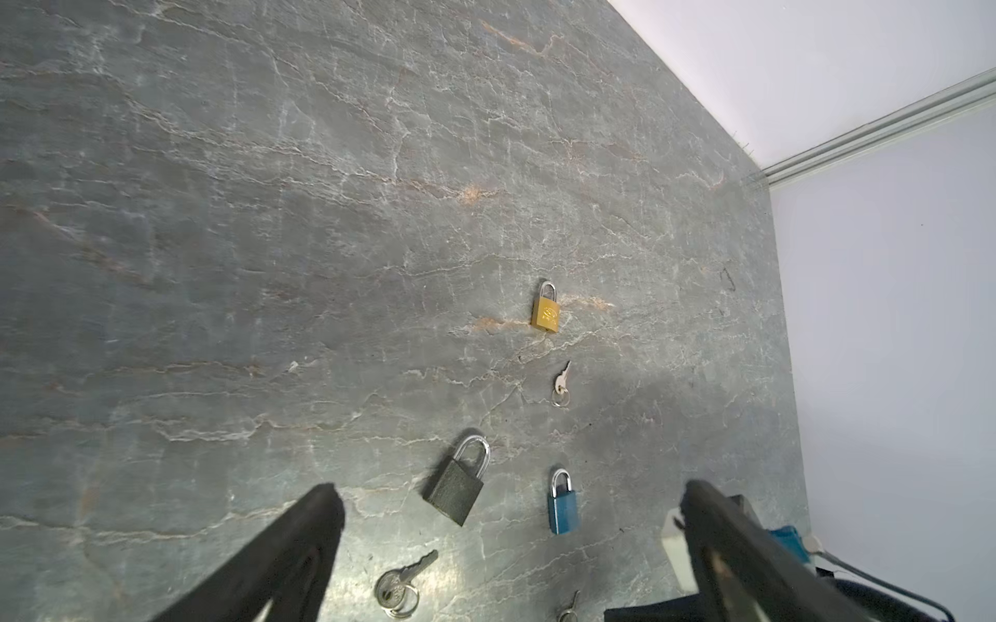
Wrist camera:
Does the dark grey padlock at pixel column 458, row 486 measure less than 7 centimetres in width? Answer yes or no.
Yes
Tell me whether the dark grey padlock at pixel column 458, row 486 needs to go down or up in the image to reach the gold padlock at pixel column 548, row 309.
Up
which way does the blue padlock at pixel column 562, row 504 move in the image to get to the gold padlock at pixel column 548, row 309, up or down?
Up
